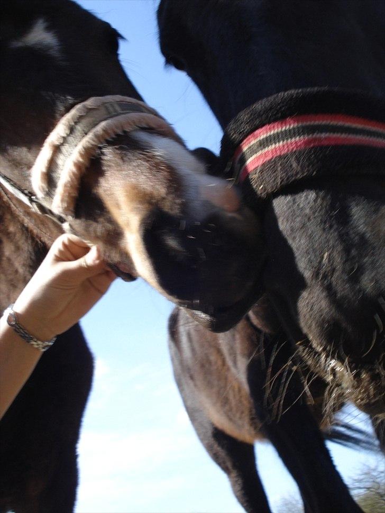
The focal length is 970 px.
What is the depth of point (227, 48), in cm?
114.5
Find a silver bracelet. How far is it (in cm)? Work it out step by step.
Location: (24, 332)
Edges: (4, 312), (46, 349)
Size in the image = sqrt((46 - 4)**2 + (349 - 312)**2) = 56 px
Real size ~ 6.4 cm
Distance from the camera = focal length * real size / size in the image = 970 * 6.4 / 56 = 110.9 cm
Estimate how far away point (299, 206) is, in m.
0.950
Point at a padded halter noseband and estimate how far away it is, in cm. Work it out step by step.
Location: (85, 144)
Edges: (34, 190), (139, 101)
Size in the image = sqrt((139 - 34)**2 + (190 - 101)**2) = 138 px
Real size ~ 14.8 cm
Distance from the camera = focal length * real size / size in the image = 970 * 14.8 / 138 = 104.0 cm
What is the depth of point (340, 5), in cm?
117.2
